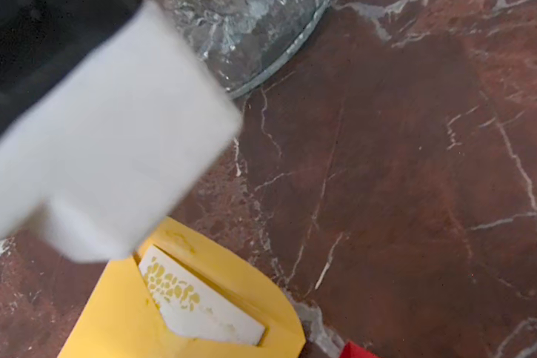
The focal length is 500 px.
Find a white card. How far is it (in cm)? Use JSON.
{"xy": [198, 313], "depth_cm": 19.1}
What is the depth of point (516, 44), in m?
0.176
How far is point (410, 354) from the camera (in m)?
0.154
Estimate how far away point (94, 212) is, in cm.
6.2
